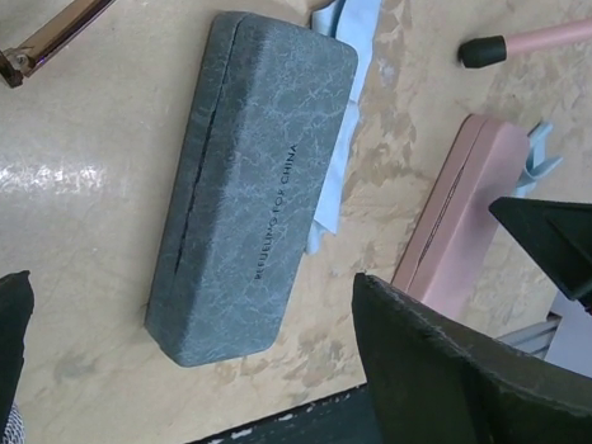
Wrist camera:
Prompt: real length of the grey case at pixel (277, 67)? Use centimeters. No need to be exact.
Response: 16 cm

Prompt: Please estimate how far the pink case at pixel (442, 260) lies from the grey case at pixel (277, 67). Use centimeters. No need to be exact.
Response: 24 cm

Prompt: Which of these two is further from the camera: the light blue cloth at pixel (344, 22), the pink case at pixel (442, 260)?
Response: The pink case

